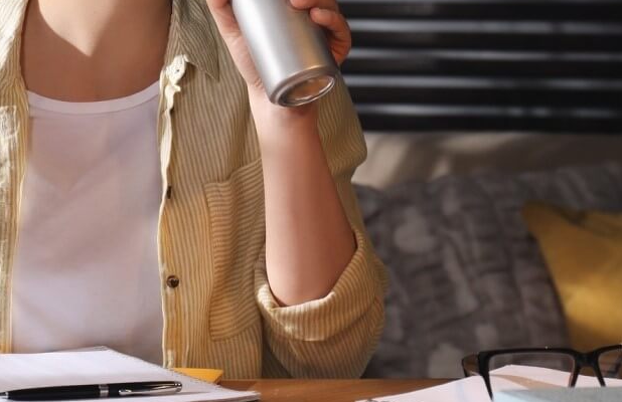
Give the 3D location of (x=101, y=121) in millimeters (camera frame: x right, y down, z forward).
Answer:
(-242, -92, 1750)

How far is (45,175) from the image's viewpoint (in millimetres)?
1702

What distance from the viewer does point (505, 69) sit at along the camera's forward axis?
3.29 m

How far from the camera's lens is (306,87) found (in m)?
1.18

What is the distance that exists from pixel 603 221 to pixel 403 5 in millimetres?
742

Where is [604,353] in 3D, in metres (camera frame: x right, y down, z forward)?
(0.22, 0.11, 1.17)

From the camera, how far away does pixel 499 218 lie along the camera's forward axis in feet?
9.22

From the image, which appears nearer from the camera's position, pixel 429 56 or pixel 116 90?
pixel 116 90

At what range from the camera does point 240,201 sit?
1.74 metres

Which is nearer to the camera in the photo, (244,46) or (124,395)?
(124,395)

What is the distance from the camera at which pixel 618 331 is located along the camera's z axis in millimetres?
2699

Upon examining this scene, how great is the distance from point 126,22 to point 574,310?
1227 millimetres

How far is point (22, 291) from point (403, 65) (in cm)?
176

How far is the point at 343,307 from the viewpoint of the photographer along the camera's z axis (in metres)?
1.60

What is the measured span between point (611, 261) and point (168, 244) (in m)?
1.25

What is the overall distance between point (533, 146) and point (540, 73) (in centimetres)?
32

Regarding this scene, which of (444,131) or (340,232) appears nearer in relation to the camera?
(340,232)

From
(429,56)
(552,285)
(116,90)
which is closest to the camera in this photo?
(116,90)

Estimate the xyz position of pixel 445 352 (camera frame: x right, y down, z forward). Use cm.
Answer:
(23, 27, 270)

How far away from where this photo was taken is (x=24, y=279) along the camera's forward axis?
166 centimetres

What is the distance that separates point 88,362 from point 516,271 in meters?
1.57

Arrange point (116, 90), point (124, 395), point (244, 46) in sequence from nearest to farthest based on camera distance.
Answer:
point (124, 395) → point (244, 46) → point (116, 90)

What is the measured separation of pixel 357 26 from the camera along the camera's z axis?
10.8 ft
